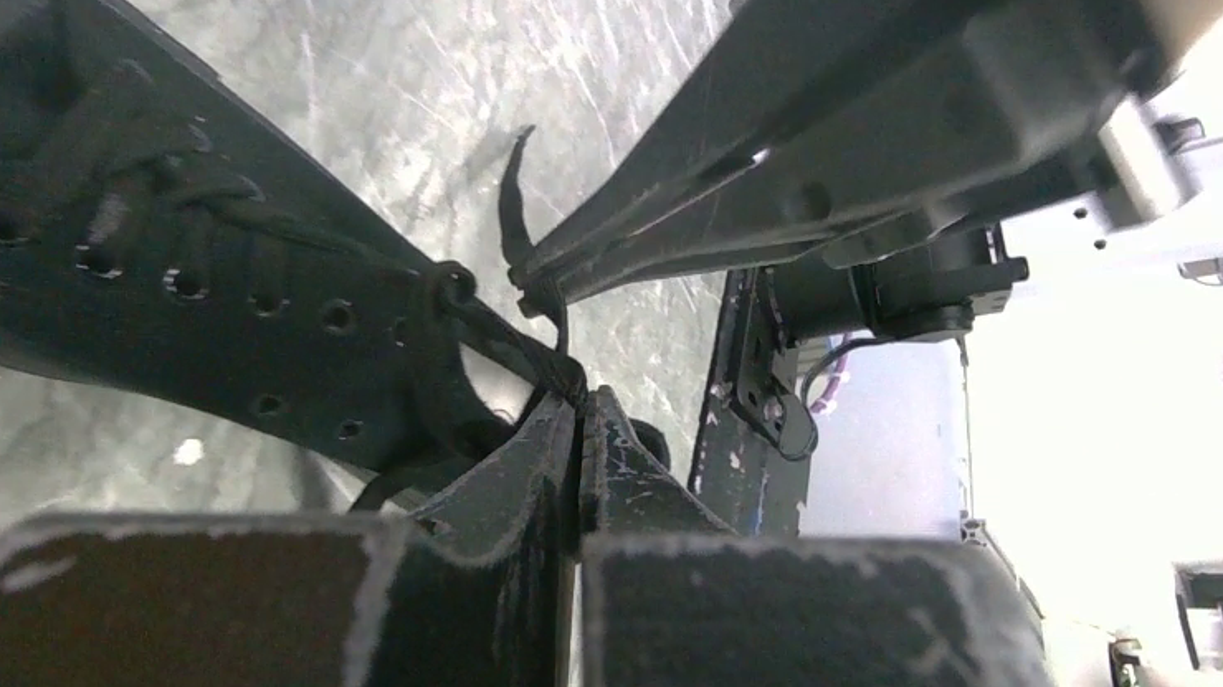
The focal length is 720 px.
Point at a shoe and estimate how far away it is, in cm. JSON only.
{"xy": [156, 261], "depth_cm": 15.1}
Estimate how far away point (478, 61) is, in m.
0.310
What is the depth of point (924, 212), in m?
0.150
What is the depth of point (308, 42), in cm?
24.4
